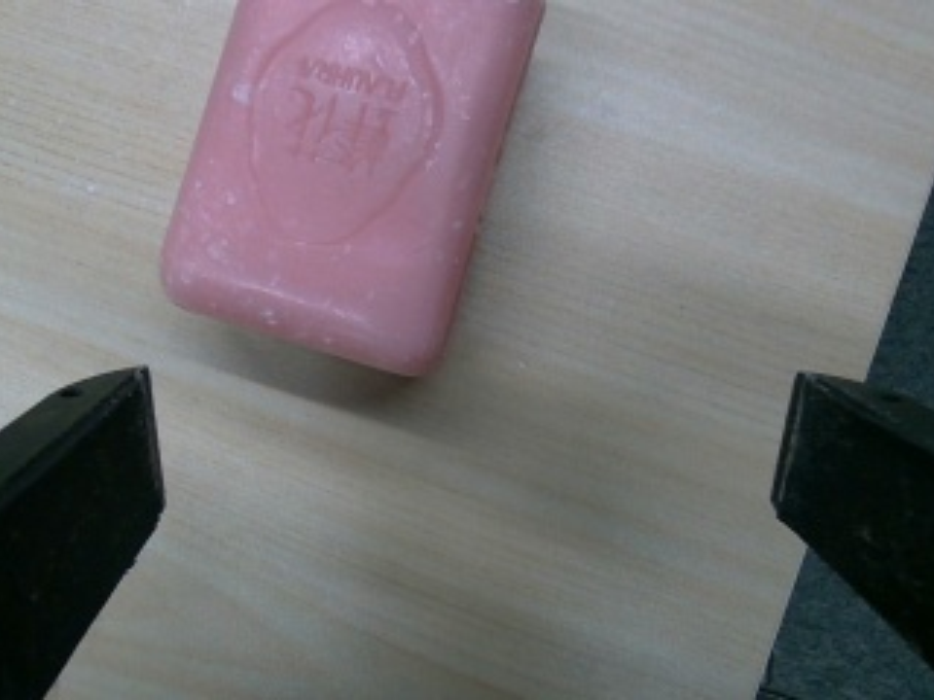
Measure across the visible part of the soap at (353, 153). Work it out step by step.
Actual size ≈ 5.1 cm
Edge pixels: (206, 110), (486, 193)
Size in pixels = sqrt((486 - 206)^2 + (193 - 110)^2) = 292 px
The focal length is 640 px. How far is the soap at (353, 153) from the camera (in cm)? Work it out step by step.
Depth = focal length * actual size / size in pixels = 640 * 5.1 / 292 = 11.2 cm
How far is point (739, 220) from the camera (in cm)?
13.1
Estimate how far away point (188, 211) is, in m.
0.110
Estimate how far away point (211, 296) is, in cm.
11.0
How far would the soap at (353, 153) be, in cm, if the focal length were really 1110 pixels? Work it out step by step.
Depth = focal length * actual size / size in pixels = 1110 * 5.1 / 292 = 19.4 cm
